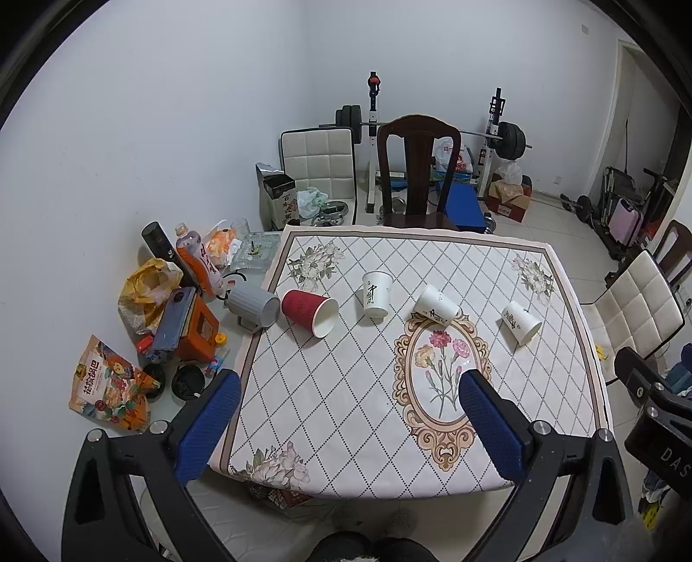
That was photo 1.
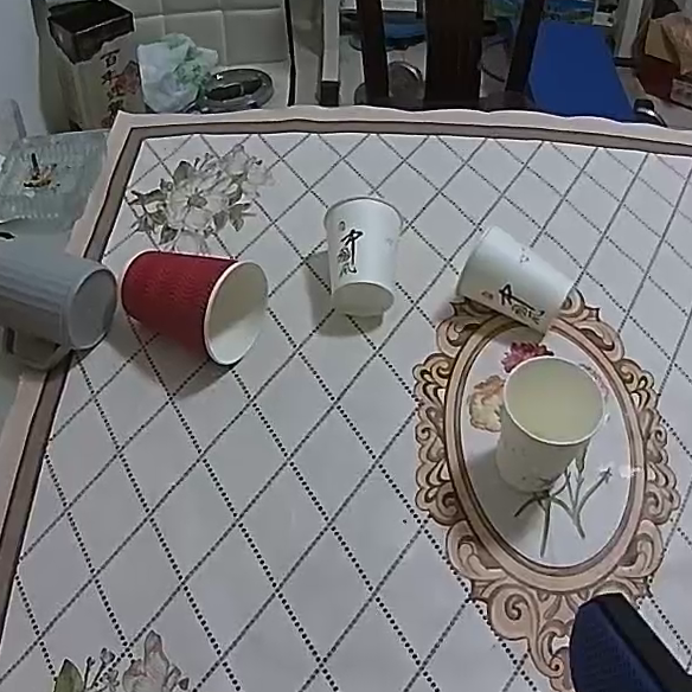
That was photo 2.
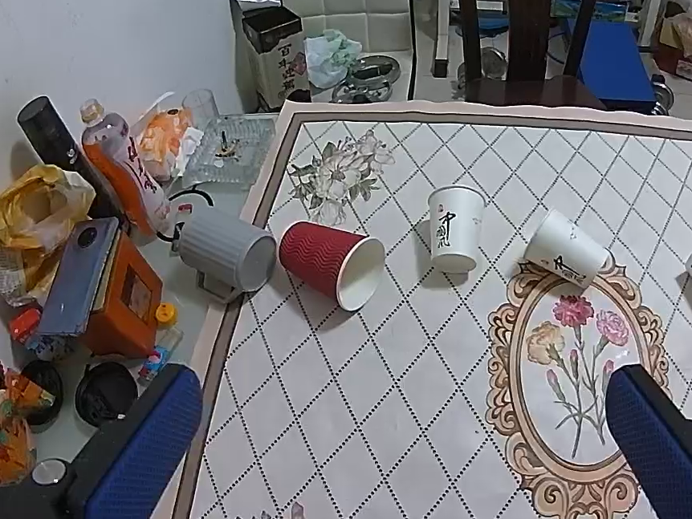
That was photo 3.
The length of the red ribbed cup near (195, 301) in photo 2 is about 5 in.
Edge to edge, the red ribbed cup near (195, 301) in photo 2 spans 3 in.
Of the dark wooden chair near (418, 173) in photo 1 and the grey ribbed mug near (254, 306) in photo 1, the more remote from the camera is the dark wooden chair.
